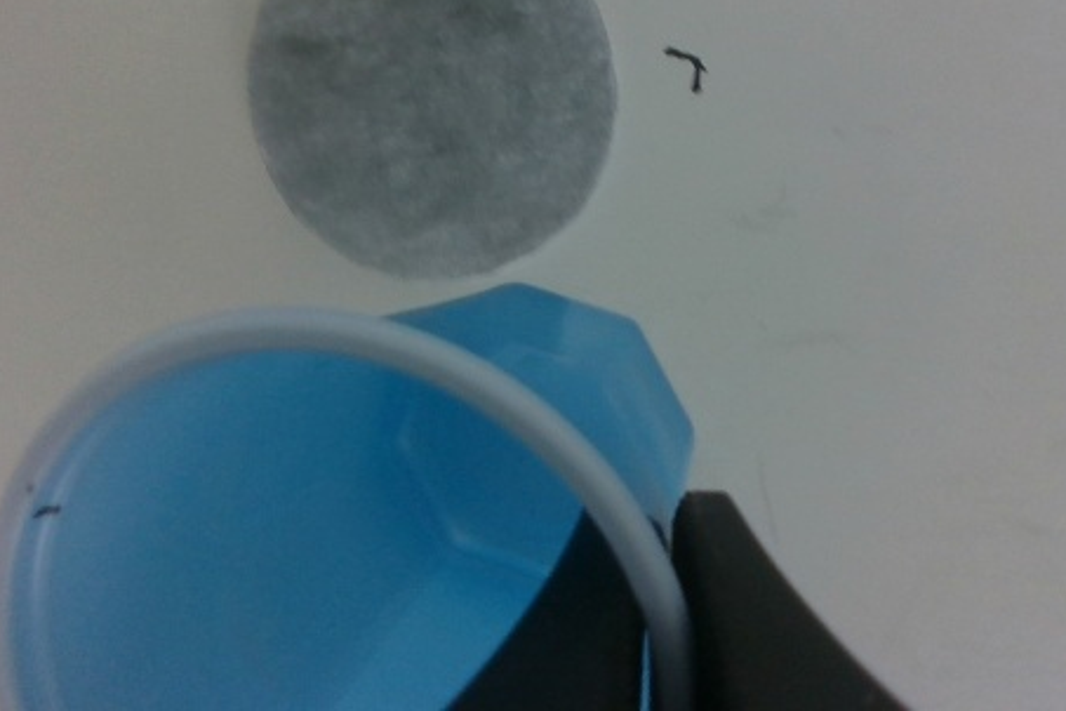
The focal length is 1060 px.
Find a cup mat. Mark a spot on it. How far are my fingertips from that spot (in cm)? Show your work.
Where the fingertips would meet: at (657, 568), depth ≈ 11.9 cm
Cup mat: at (436, 81), depth ≈ 24.5 cm
Ahead = object depth - fingertip depth = 24.5 - 11.9 = 12.6 cm
Right of the fingertips ≈ -4.4 cm
Down from the fingertips ≈ -7.8 cm
Straight-line distance = √(ahead² + right² + down²) = √(12.6² + (-4.4)² + (-7.8)²) = 15.5 cm
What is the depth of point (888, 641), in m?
0.254
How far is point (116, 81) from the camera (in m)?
0.256
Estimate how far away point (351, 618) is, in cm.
16.0
